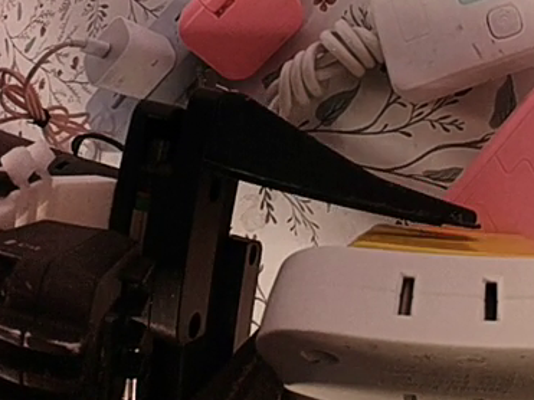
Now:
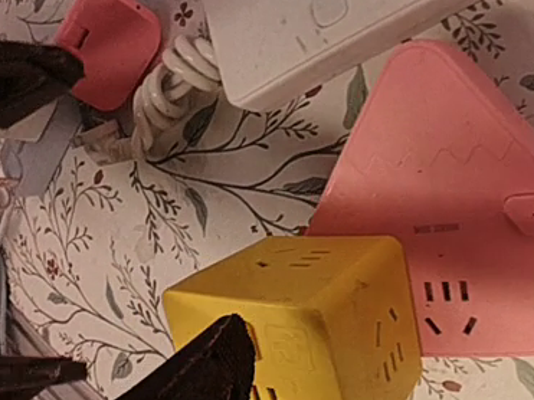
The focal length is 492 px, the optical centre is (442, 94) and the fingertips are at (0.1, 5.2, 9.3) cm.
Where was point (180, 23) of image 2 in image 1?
[321, 8]
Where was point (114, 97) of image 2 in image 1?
[245, 67]
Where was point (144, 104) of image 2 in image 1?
[293, 79]
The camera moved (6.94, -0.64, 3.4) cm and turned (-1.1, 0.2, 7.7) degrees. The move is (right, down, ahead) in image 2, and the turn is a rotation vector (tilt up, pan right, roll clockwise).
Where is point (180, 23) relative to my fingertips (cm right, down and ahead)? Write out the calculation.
In image 1: (321, 8)
Lens distortion: too large to triangulate
Estimated depth ≈ 25.2 cm
Right of the camera ≈ -15.0 cm
Down from the camera ≈ -4.1 cm
Offset = (right, down, depth) − fingertips = (-15.0, -4.1, 25.2) − (0.1, 5.2, 9.3) = (-15.1, -9.3, 15.9) cm
Between the fingers? no
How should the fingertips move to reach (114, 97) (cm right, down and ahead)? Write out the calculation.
In image 1: (245, 67)
Lens distortion: too large to triangulate
Estimated depth ≈ 24.0 cm
Right of the camera ≈ -19.0 cm
Down from the camera ≈ 0.2 cm
Offset = (right, down, depth) − fingertips = (-19.0, 0.2, 24.0) − (0.1, 5.2, 9.3) = (-19.1, -5.0, 14.7) cm
Between the fingers? no
